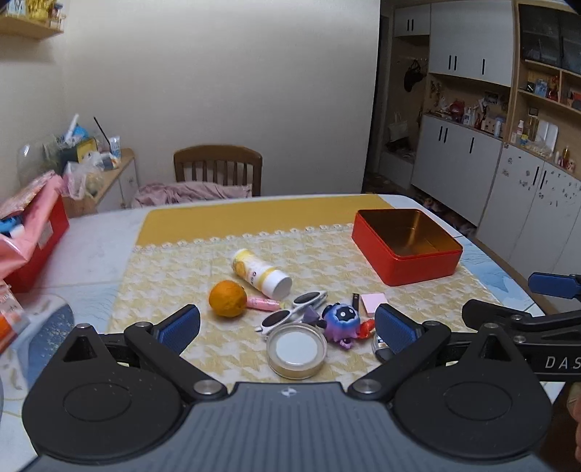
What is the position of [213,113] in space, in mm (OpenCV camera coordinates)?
(-357, -615, 1171)

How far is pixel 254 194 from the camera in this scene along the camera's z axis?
1.235 meters

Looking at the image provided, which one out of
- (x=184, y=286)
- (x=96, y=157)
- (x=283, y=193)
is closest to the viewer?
(x=184, y=286)

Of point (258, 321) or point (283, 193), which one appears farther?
point (283, 193)

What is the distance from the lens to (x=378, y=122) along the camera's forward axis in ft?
9.967

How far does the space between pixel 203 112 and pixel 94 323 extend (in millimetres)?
1106

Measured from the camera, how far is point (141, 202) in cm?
97.7

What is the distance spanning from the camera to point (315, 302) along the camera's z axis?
1.349ft

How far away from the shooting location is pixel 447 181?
224.4 cm

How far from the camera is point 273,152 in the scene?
136.9 cm

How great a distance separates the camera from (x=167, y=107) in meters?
1.080

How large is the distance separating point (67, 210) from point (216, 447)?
2.790 feet

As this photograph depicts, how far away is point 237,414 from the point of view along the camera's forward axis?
1.97 inches

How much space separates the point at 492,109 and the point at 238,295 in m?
2.764

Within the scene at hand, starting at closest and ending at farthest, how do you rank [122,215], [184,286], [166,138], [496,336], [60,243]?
[496,336] → [184,286] → [60,243] → [122,215] → [166,138]

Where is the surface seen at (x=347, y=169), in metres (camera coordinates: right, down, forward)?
(0.355, -0.430, 1.556)

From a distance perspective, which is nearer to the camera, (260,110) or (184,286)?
(184,286)

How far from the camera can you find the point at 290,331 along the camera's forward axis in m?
0.348

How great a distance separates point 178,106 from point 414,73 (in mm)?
2872

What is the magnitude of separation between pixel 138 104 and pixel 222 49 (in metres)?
0.466

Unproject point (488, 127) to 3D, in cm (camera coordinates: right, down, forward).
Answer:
(178.4, -101.9, 177.4)

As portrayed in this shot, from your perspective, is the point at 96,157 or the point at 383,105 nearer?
the point at 96,157

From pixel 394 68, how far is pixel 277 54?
2364mm
